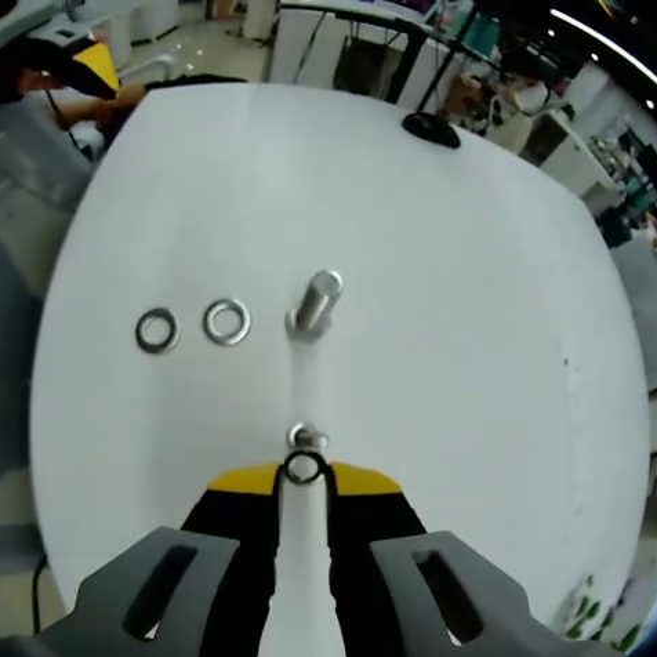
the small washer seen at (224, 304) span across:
3.4cm
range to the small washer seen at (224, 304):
21.7cm
